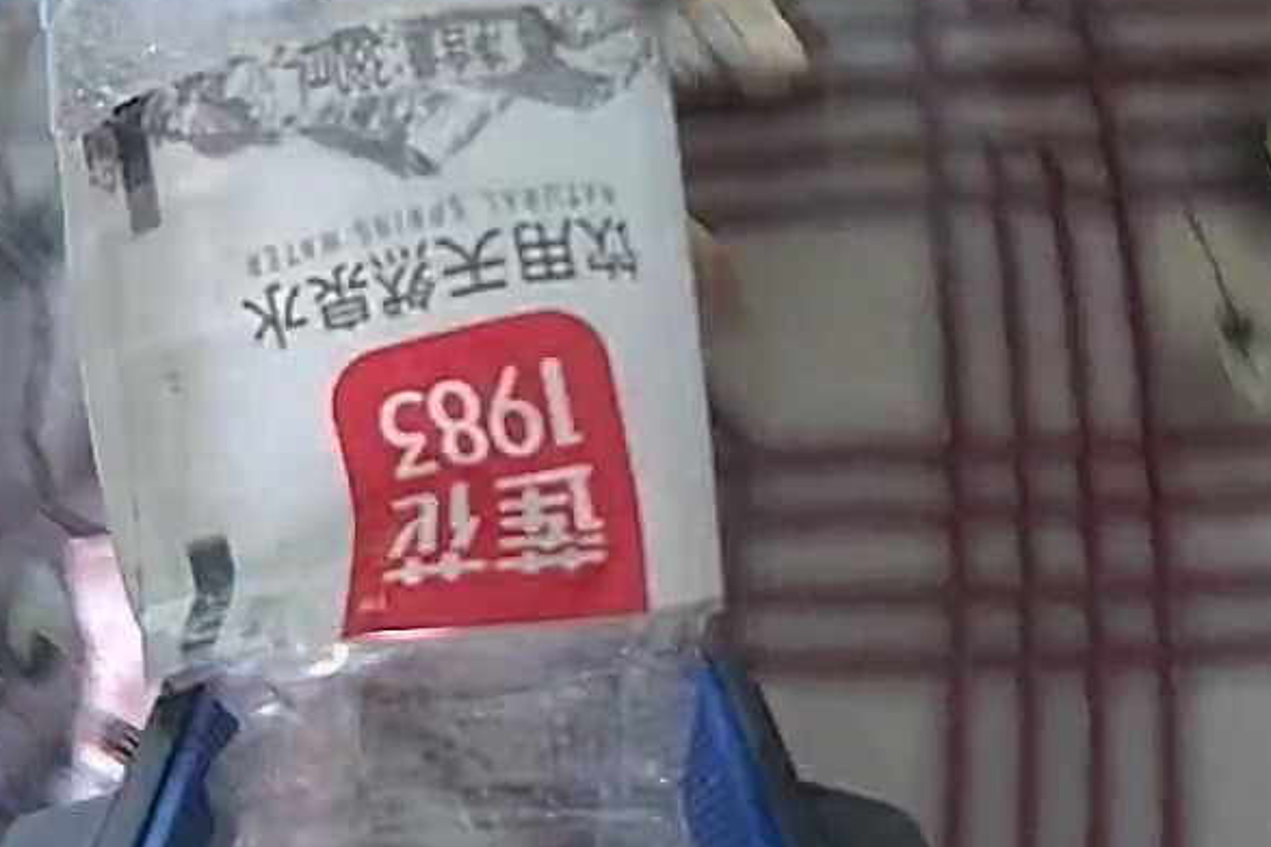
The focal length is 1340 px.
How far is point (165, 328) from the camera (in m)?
0.110
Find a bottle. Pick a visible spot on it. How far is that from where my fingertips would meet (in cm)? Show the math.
Where the fingertips would meet: at (474, 722), depth ~ 12.9 cm
Bottle: at (380, 313), depth ~ 10.3 cm
Ahead = object depth - fingertip depth = 10.3 - 12.9 = -2.6 cm
Right of the fingertips ~ -0.7 cm
Down from the fingertips ~ -4.0 cm
Total distance = sqrt(ahead**2 + right**2 + down**2) = sqrt((-2.6)**2 + (-0.7)**2 + (-4.0)**2) = 4.8 cm
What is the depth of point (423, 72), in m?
0.106
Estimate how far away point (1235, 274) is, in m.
0.261
